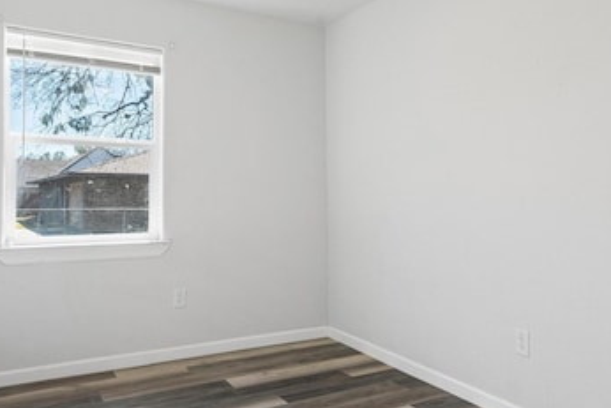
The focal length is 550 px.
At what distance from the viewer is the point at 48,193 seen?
11.8 feet

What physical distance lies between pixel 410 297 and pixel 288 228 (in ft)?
3.93

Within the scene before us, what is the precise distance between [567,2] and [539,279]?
1.31 meters

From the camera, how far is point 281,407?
302 cm

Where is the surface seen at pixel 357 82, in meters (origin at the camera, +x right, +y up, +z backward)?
(0.40, 0.90, -4.05)

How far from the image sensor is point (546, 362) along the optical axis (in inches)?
101

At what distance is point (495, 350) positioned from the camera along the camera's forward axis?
286 centimetres

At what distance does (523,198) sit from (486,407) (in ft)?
3.78

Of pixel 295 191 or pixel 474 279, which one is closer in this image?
pixel 474 279

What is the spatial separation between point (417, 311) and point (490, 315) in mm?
626

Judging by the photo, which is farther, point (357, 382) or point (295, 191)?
point (295, 191)

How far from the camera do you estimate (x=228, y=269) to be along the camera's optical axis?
4.08 m

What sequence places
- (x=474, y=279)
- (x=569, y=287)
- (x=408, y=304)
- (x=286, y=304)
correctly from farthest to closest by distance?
(x=286, y=304) → (x=408, y=304) → (x=474, y=279) → (x=569, y=287)

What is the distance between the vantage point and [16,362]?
3443 mm

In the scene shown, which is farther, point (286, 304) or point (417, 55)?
point (286, 304)

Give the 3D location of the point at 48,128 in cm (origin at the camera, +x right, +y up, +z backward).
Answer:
(-162, 48, -361)

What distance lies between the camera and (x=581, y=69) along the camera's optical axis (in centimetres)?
238

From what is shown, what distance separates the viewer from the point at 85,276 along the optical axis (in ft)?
11.9

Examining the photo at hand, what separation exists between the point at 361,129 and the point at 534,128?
1569 millimetres

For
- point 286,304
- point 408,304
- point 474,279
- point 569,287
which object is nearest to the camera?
point 569,287

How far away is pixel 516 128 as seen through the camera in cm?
272

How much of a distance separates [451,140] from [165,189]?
6.45 feet

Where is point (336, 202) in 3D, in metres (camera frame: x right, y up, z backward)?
(0.25, 0.01, -4.31)
